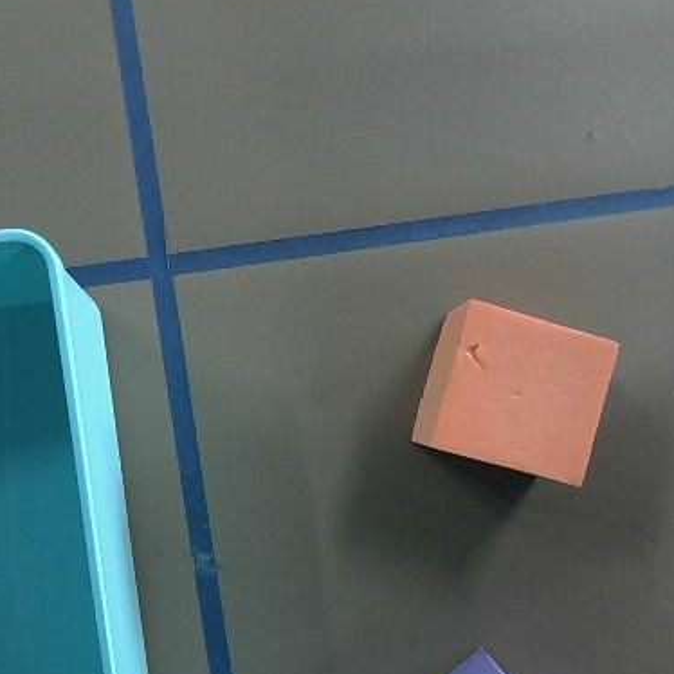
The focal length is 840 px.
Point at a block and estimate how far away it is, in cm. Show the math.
Position in the image: (519, 382)
Edge pixels: (495, 464), (534, 320)
Apparent size = sqrt((534 - 495)**2 + (464 - 320)**2) = 149 px
Actual size ~ 5.9 cm
Depth = focal length * actual size / apparent size = 840 * 5.9 / 149 = 33.3 cm
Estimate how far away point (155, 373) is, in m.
0.38
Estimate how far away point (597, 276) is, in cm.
39.3
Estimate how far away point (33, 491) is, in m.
0.37
